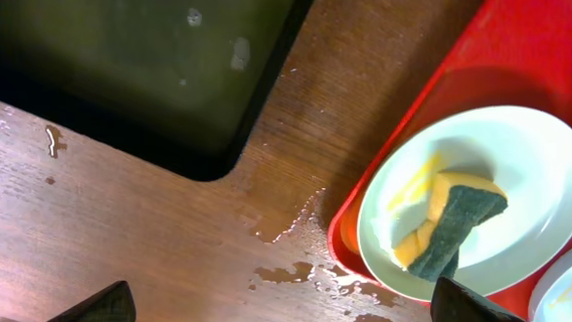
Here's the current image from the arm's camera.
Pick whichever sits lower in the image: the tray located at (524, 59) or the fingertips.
the fingertips

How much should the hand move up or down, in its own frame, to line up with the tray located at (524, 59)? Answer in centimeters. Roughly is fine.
up by 5cm

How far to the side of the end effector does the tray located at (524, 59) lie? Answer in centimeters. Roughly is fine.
right by 17cm

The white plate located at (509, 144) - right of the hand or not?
yep

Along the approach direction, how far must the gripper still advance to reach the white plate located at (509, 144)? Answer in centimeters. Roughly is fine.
about 17cm

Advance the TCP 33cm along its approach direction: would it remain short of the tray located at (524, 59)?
nope

